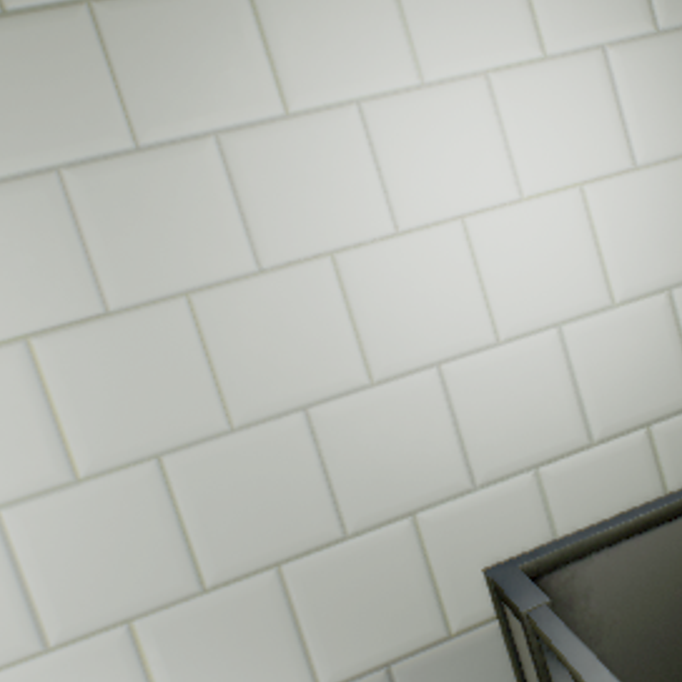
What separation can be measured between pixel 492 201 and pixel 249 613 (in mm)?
859

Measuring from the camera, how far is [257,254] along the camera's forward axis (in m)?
1.46

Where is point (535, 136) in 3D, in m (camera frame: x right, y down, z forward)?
(0.38, -0.39, 1.49)

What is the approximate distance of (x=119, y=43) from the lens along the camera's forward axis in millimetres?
1440

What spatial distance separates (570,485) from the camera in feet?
4.97

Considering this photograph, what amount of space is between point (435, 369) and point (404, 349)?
0.22ft

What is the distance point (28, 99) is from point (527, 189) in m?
0.85

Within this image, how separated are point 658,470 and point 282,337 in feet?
2.57

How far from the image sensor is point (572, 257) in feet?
4.93

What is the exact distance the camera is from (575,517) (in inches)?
59.8

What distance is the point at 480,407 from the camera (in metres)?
1.50

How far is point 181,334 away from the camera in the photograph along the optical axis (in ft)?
4.79

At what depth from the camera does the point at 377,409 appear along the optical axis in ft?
4.88

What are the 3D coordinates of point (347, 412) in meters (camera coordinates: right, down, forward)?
(0.02, 0.13, 1.48)

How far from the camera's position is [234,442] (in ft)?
4.83

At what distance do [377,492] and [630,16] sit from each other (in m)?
1.05

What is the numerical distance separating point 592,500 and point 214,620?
723mm

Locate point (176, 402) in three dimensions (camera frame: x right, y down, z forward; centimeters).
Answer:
(-26, 10, 146)
